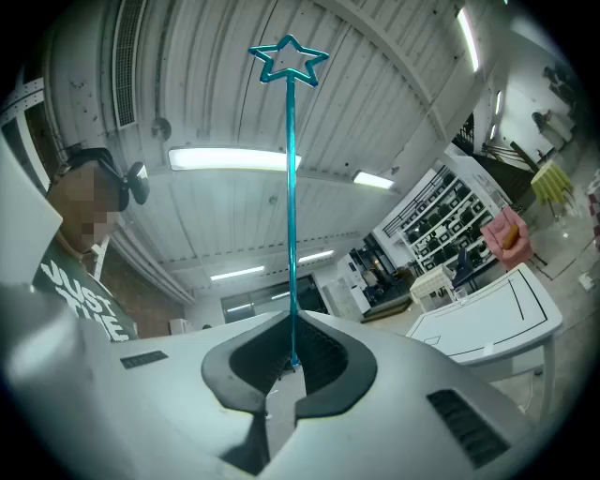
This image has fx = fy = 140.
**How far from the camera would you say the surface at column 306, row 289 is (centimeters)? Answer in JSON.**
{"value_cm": 537.0}

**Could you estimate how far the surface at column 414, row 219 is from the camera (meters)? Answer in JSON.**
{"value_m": 2.822}

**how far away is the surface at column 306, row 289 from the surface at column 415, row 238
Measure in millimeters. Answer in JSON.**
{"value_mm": 4080}

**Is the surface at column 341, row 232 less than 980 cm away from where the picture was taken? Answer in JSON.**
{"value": true}

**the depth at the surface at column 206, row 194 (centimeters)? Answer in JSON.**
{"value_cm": 161.5}

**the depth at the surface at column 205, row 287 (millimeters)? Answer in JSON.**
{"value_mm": 3741}

